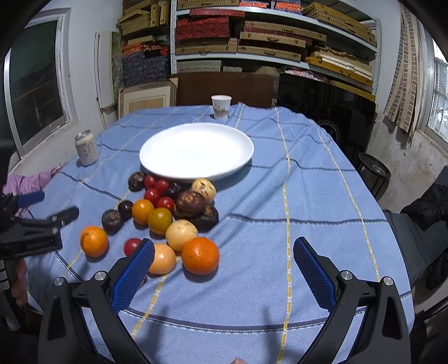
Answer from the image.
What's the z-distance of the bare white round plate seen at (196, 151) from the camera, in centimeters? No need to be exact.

40 centimeters.

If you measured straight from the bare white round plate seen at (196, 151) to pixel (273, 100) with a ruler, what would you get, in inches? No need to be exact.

48 inches.

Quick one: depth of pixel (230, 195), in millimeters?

303 millimeters.

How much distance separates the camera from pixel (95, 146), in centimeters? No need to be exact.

38 centimeters.

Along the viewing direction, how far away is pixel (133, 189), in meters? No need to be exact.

0.30 meters.

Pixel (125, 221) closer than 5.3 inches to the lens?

No.

